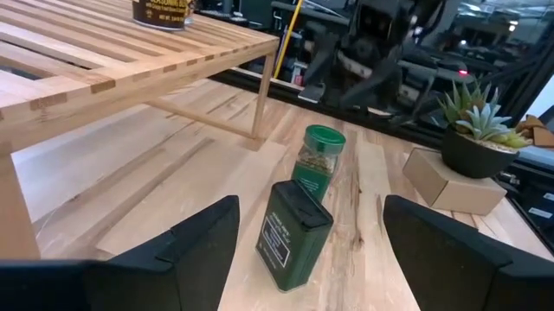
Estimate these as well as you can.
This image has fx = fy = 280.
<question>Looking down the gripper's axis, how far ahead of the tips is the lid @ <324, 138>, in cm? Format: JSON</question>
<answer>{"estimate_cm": 19.2}</answer>
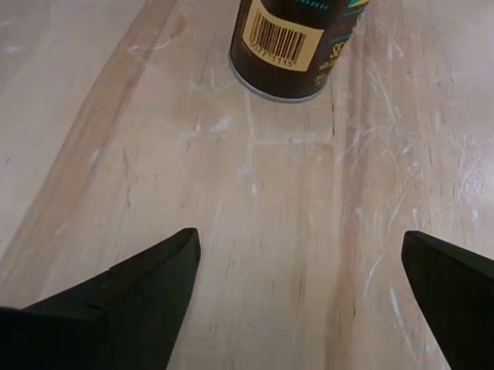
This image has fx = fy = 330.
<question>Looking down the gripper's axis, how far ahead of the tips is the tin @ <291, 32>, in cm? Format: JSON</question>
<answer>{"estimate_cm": 3.9}</answer>
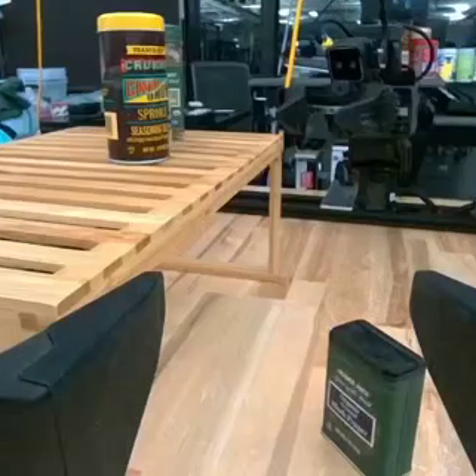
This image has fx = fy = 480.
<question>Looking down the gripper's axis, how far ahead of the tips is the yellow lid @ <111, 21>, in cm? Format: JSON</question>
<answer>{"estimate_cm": 26.5}</answer>
